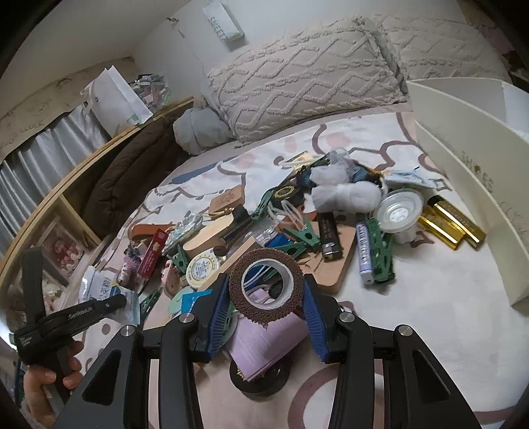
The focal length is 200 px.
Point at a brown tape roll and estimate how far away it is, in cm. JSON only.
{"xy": [260, 313], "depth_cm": 10.2}
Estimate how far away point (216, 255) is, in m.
0.246
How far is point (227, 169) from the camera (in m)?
0.480
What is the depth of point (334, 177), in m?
0.193
